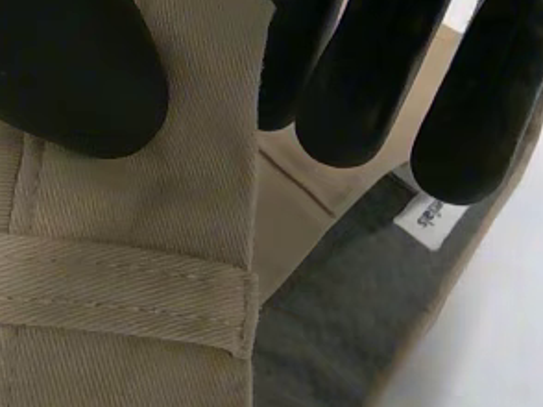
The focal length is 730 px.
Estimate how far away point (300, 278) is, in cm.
21.6
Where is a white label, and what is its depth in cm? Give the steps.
Position in the image: (425, 217)
Endpoints: (410, 201), (449, 230)
Span in the image = √((449 − 410)² + (230 − 201)²) = 49 px
Real span ≈ 1.6 cm
Depth = focal length × real span / span in the image = 730 × 1.6 / 49 = 23.8 cm
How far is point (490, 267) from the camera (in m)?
0.25
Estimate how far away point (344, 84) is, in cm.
12.4
